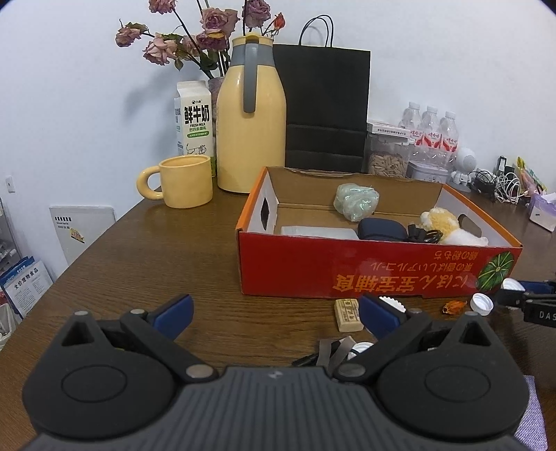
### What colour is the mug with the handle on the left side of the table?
The mug is yellow.

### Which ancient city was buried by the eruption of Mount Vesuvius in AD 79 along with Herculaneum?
Pompeii

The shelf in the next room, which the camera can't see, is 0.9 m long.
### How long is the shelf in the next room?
The shelf in the next room is 0.9 m long.

### Estimate how far from the lens the yellow thermos at pixel <250, 118> is.
Approximately 426 millimeters

### Could you check if the red cardboard box at pixel <365, 274> is closer to the camera than 90 millimeters?
No

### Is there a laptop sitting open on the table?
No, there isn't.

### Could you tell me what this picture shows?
A black gripper reaches over a dark wooden table holding an open box with red sides and assorted items inside, with a mug, a tall flask, flowers and bottles around it.

